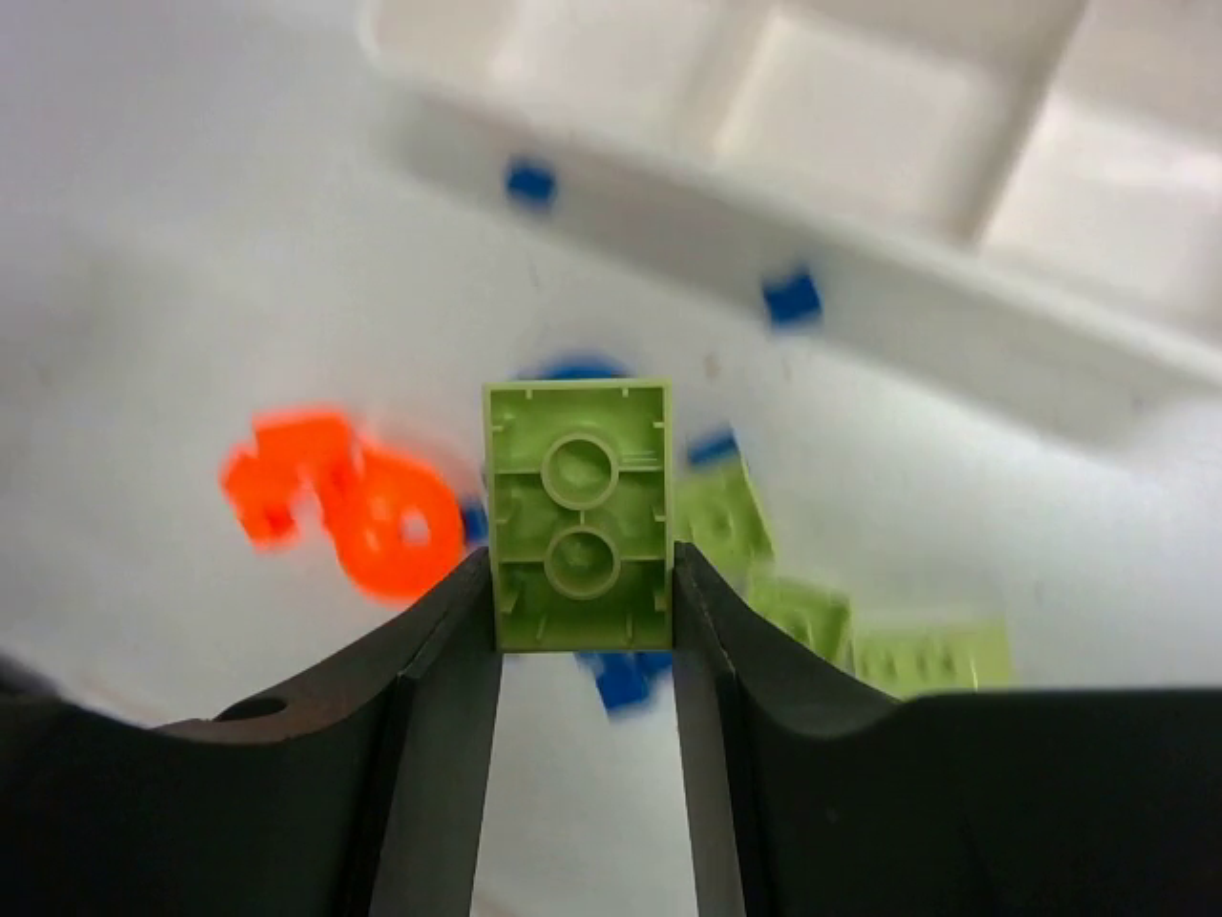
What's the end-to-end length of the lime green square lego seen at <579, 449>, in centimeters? 4.8
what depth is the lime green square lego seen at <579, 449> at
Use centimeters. 13.3
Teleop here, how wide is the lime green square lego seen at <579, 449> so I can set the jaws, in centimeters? 3.2
